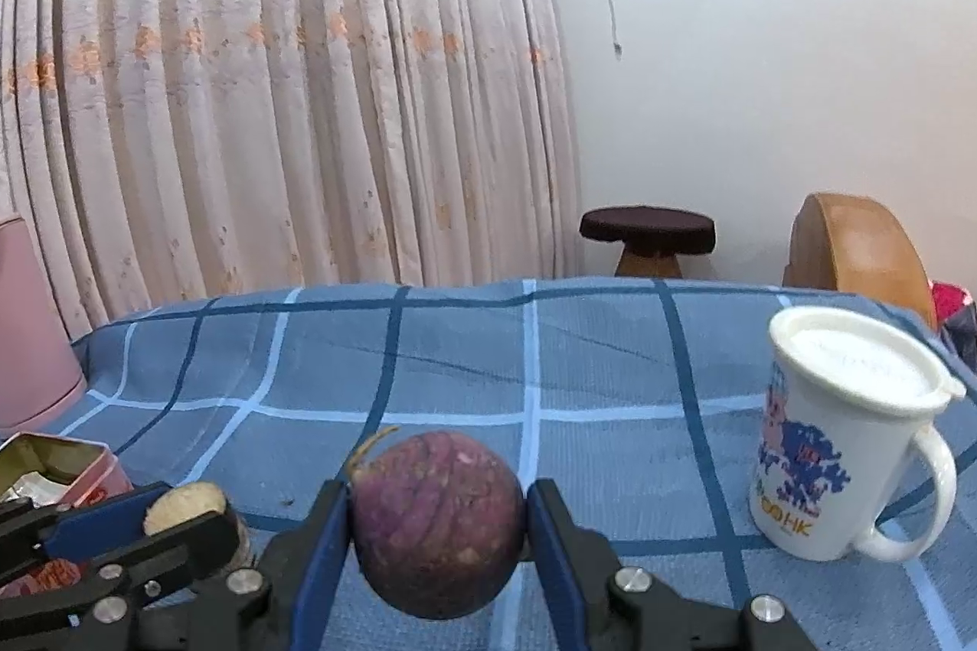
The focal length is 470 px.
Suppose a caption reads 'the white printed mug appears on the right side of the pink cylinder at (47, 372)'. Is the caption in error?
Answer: no
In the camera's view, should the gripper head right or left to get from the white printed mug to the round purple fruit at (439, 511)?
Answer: left
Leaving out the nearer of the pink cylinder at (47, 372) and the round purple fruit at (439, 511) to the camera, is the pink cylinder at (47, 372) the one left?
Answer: yes
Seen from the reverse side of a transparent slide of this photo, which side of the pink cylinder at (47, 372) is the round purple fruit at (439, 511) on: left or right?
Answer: left
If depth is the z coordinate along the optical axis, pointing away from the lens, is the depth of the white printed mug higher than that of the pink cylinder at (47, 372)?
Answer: no
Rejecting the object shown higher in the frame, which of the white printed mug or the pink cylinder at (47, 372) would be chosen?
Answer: the white printed mug
